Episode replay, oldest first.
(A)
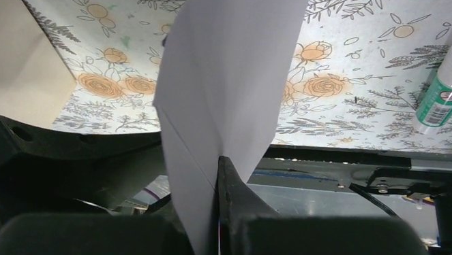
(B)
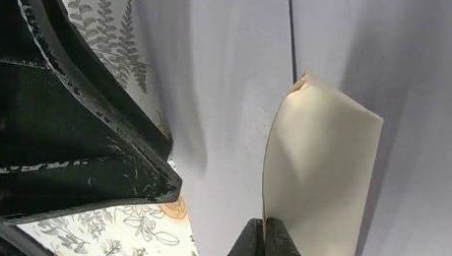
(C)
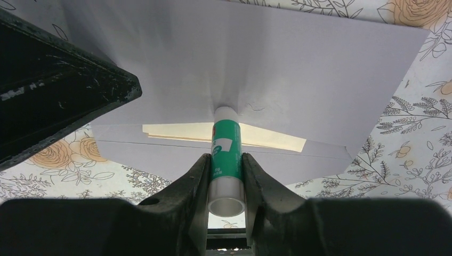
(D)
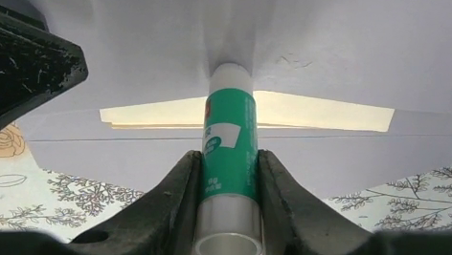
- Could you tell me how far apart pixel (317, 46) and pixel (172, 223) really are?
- About 0.105 metres, straight-line.
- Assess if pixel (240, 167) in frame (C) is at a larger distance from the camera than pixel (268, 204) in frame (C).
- Yes
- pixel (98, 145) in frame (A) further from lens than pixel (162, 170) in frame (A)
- No
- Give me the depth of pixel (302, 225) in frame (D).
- Estimated at 0.081 metres.
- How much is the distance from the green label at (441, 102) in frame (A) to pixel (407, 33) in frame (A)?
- That's roughly 0.052 metres.
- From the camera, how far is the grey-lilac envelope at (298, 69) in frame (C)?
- Approximately 0.157 metres.
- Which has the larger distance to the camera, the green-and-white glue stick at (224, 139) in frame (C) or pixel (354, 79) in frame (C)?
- Pixel (354, 79) in frame (C).
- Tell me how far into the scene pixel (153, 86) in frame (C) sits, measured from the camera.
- I'd estimate 0.160 metres.
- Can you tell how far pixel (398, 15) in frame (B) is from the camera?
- It's roughly 0.143 metres from the lens.
